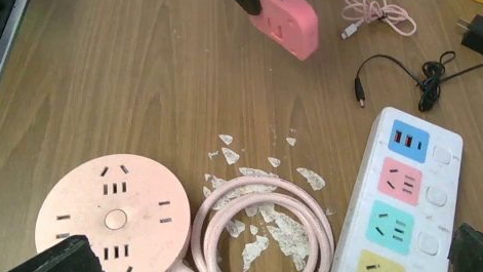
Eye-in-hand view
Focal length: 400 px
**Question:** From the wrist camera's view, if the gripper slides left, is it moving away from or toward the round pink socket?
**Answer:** Toward.

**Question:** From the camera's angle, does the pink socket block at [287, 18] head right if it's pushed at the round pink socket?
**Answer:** No.

